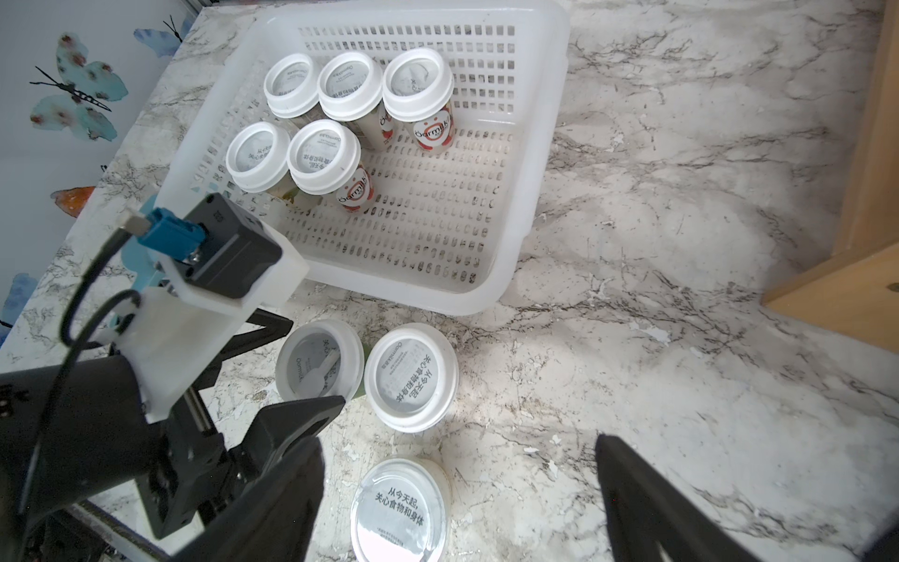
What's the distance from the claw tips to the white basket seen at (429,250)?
The distance separating the white basket from the fingertips is 0.256 m.
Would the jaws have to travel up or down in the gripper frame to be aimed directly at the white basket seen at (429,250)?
In gripper coordinates, the vertical direction toward the white basket seen at (429,250) is down.
